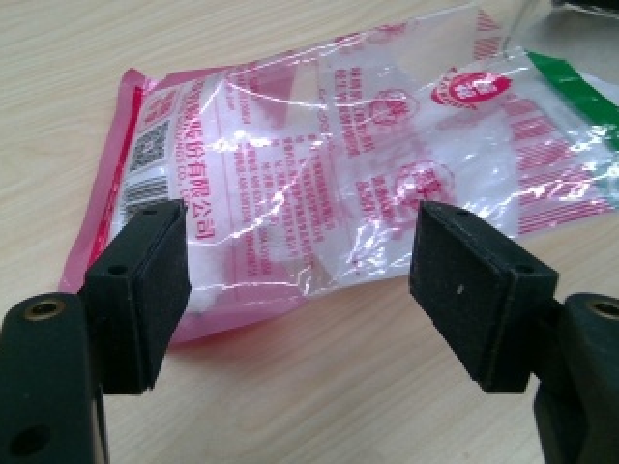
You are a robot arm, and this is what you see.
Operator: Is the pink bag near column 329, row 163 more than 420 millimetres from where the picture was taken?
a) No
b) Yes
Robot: a
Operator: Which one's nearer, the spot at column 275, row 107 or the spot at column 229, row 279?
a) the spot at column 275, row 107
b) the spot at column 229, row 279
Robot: b
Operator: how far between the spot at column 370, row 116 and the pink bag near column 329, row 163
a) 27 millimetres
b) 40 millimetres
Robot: a
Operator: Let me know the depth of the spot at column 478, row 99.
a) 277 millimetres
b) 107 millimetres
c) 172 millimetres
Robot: c
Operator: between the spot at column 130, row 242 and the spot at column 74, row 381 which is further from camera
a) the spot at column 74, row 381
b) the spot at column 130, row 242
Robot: b
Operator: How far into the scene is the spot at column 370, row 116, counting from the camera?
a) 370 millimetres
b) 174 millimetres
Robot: b
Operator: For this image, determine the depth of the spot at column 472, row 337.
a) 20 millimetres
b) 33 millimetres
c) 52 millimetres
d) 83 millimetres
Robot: d
